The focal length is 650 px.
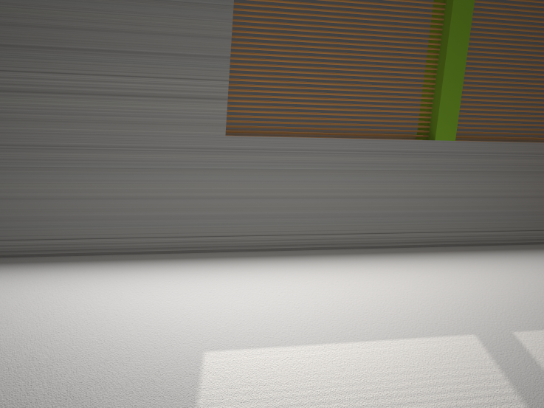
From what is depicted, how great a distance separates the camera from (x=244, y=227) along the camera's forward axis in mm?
3678

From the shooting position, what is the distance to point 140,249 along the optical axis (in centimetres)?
354

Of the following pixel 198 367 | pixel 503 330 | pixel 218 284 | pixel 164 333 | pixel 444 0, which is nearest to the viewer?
pixel 198 367

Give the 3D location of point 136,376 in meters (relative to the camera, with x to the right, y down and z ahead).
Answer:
(-0.49, 0.62, 2.38)

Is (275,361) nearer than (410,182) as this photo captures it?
Yes

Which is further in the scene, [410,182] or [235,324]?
[410,182]

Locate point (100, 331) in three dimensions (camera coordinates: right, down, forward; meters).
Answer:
(-0.70, 0.52, 2.68)

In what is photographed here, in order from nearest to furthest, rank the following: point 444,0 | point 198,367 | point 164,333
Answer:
1. point 198,367
2. point 164,333
3. point 444,0

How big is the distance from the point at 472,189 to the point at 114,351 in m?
2.46

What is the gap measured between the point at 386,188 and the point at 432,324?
107cm

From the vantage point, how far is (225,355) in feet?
8.48

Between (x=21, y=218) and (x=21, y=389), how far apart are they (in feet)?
4.19

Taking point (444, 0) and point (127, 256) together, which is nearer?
point (127, 256)

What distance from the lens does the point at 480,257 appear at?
3961 mm

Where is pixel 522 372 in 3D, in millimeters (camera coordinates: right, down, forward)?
(980, 660, 2666)

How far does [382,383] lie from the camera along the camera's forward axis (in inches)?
98.2

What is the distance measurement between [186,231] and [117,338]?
1036mm

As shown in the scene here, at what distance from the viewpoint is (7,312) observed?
2.76 m

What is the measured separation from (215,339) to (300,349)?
1.14 feet

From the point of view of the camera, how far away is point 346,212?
3840 millimetres

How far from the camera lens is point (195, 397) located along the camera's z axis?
2289 mm

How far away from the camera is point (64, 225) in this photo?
3.38 metres

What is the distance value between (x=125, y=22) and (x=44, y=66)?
1.49ft
